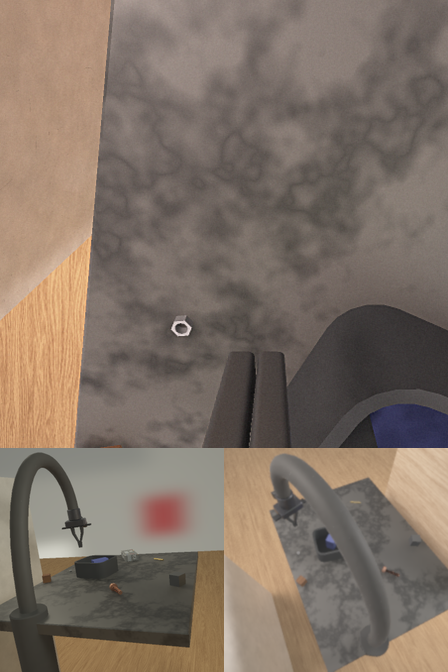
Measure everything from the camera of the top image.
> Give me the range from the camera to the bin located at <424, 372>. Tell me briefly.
Depth: 15.9 cm.
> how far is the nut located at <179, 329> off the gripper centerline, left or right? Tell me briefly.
Approximately 4.9 cm left.
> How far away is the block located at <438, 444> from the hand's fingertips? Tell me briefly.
Estimated at 13.5 cm.
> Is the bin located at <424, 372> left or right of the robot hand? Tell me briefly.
Right.
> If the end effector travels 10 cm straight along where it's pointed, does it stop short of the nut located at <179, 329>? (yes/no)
No
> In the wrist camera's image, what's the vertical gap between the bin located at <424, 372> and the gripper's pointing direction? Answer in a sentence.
Offset is 4.6 cm down.
